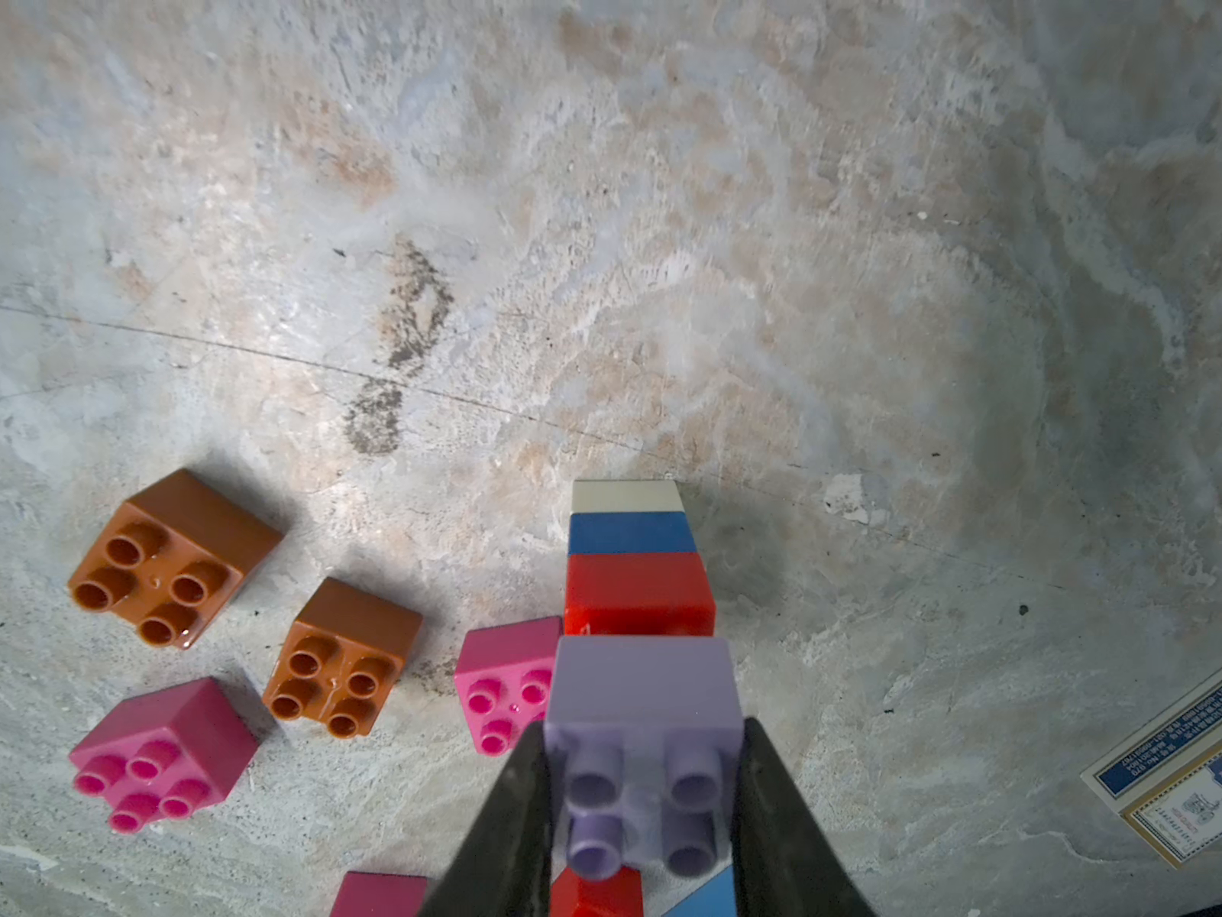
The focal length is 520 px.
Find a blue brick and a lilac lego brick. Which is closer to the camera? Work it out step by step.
Blue brick: at (602, 533), depth ≈ 13.1 cm
Lilac lego brick: at (643, 727), depth ≈ 8.0 cm
Compare the depths: 8.0 < 13.1
Closer: lilac lego brick
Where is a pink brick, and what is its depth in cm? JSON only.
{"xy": [164, 756], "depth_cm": 15.1}
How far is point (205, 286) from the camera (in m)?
0.128
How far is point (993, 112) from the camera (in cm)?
13.0
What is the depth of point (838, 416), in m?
0.156
